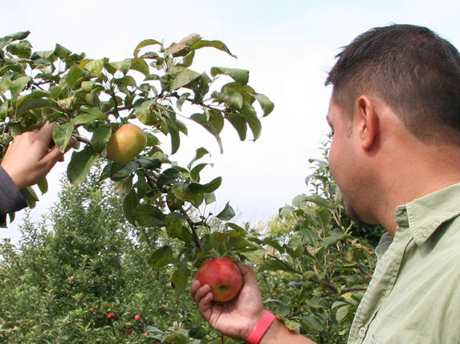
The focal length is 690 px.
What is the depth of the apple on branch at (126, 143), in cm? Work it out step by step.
Opposite edges: (109, 159), (140, 128)
Actual size ~ 9.6 cm
Size in the image = sqrt((140 - 109)**2 + (159 - 128)**2) = 44 px
Depth = focal length * actual size / size in the image = 690 * 9.6 / 44 = 150.5 cm
